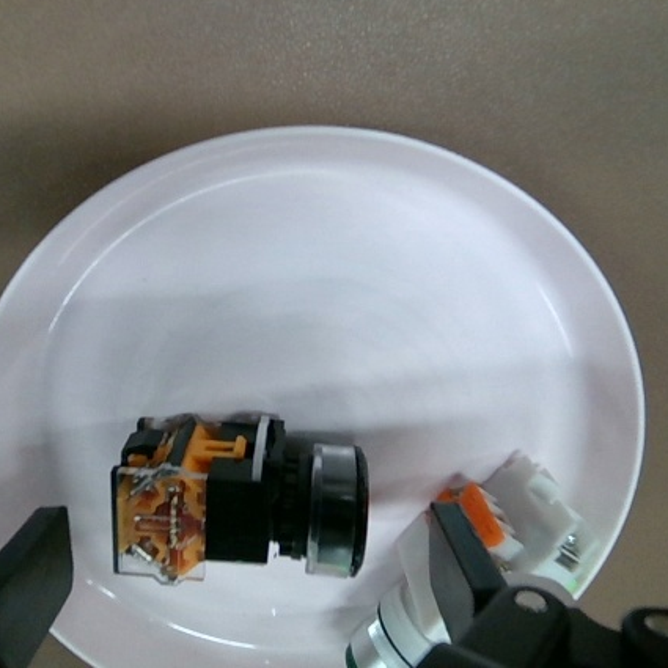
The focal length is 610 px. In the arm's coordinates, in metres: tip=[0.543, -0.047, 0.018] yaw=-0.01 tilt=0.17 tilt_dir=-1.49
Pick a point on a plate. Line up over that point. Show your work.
Plate: at (354, 283)
Going straight down, the gripper lands at: (249, 514)
Error right in the picture ≈ 0.029 m
Error up in the picture ≈ 0.058 m
Picture right, in the arm's axes = (cos(yaw), sin(yaw)) = (cos(-0.01), sin(-0.01)) = (1.000, -0.010)
Picture up, in the arm's axes = (-sin(yaw), cos(yaw)) = (0.010, 1.000)
Move = error right * picture right + error up * picture up = 0.029 * (1.000, -0.010) + 0.058 * (0.010, 1.000) = (0.030, 0.058) m
Goal = tip + move = (0.543, -0.047) + (0.030, 0.058) = (0.573, 0.011) m
Distance to move = sqrt(0.030^2 + 0.058^2) = 0.065 m
Lined up already (within 0.02 m)? 0.065 >= 0.02, so no
